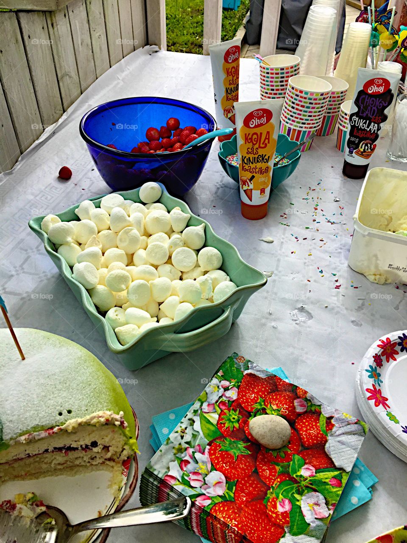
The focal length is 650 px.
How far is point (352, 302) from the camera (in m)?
0.95
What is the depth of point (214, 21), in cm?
165.8
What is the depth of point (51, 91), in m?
1.34
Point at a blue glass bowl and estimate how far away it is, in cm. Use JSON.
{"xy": [132, 132], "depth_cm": 119.5}
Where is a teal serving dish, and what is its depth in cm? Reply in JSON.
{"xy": [179, 329], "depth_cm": 82.9}
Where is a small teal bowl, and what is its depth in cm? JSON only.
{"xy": [277, 170], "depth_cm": 108.1}
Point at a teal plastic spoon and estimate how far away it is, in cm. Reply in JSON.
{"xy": [210, 136], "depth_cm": 102.8}
